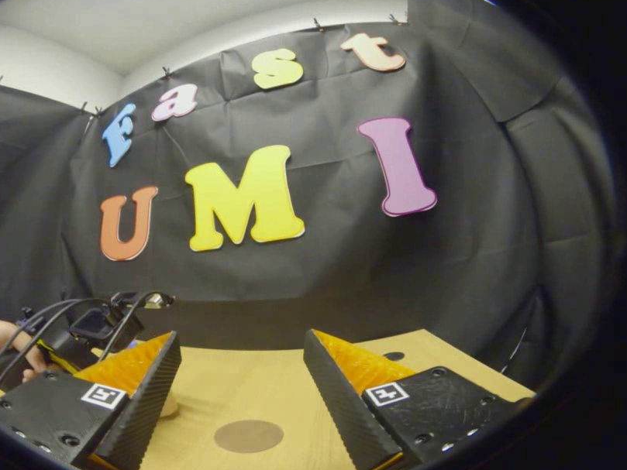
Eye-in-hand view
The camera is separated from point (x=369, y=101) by 670 mm.
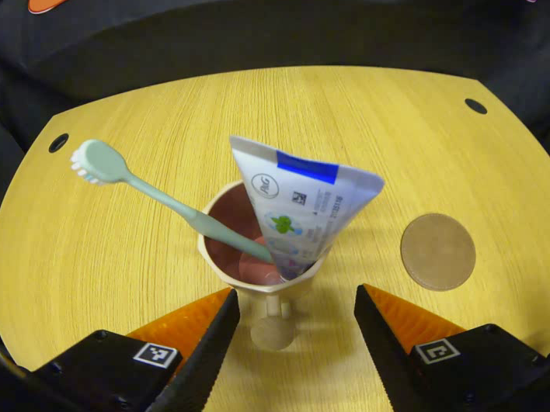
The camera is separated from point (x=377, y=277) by 203 mm.
